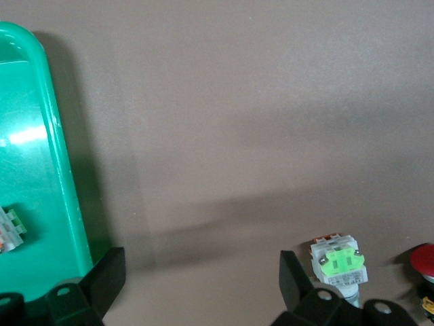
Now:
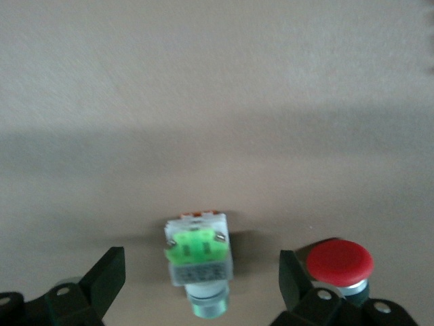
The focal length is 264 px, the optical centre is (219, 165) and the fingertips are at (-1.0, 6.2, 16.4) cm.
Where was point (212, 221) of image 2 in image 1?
[345, 241]
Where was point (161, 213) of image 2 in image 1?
[299, 240]
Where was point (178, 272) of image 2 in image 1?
[330, 280]
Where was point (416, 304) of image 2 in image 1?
out of view
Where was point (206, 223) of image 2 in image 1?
[342, 243]
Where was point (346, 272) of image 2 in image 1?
out of view
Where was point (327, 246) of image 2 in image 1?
[424, 250]
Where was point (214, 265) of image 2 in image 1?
[355, 272]
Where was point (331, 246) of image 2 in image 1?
[426, 249]
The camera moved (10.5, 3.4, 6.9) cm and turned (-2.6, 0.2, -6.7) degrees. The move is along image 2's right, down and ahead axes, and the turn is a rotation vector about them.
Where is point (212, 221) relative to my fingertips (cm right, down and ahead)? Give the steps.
Same point in image 1: (345, 241)
Lens distortion: small
Without the rotation = (345, 241) rotated by (2.6, -0.2, 6.7) degrees = (333, 242)
Shift in x = 333 - 212 = 121 px
Pixels from centre = 333 - 219 = 114 px
Depth = (focal length · move right - pixels from centre · move ahead) / shift = (264 · 10.5 - 114 · 6.9) / 121 = (2772 - 786.6) / 121 = 1985.4 / 121 = 16.4 cm
Right of the camera = (x - centre x) · depth / focal length = (212 - 219) · 16.4 / 264 = -0.4 cm
Down from the camera = (y - centre y) · depth / focal length = (221 - 165) · 16.4 / 264 = 3.5 cm
Offset = (right, down, depth) - fingertips = (-0.4, 3.5, 16.4) - (-1.0, 6.2, 16.4) = (0.6, -2.7, 0.0) cm
Between the fingers? no
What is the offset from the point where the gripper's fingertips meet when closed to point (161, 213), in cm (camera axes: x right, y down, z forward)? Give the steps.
Same point in image 1: (299, 240)
Lens distortion: small
Without the rotation = (299, 240) rotated by (2.6, -0.2, 6.7) degrees = (289, 236)
Shift in x = 289 - 161 = 128 px
Pixels from centre = 289 - 219 = 70 px
Depth = (focal length · move right - pixels from centre · move ahead) / shift = (264 · 10.5 - 70 · 6.9) / 128 = (2772 - 483) / 128 = 2289 / 128 = 17.9 cm
Right of the camera = (x - centre x) · depth / focal length = (161 - 219) · 17.9 / 264 = -3.9 cm
Down from the camera = (y - centre y) · depth / focal length = (213 - 165) · 17.9 / 264 = 3.3 cm
Offset = (right, down, depth) - fingertips = (-3.9, 3.3, 17.9) - (-1.0, 6.2, 16.4) = (-2.9, -2.9, 1.5) cm
Between the fingers? no
